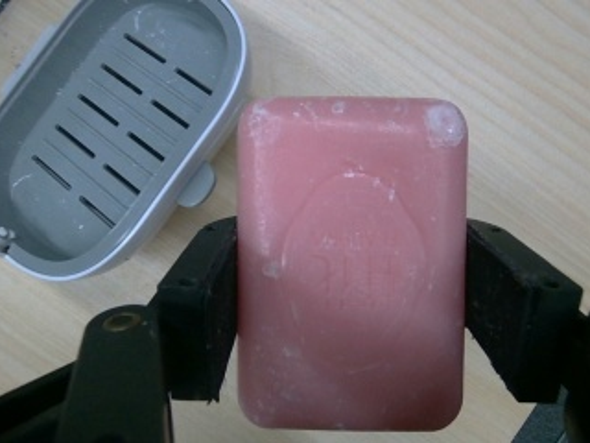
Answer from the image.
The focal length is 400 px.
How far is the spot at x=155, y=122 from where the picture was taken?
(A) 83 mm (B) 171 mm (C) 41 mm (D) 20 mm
B
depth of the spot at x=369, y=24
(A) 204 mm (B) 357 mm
A
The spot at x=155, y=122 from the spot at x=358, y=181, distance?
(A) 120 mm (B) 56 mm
A
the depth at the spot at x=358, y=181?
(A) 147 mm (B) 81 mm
B
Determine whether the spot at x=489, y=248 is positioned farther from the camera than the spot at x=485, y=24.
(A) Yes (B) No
B
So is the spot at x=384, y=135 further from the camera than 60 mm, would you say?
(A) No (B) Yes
B
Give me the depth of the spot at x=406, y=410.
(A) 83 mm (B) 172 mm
A
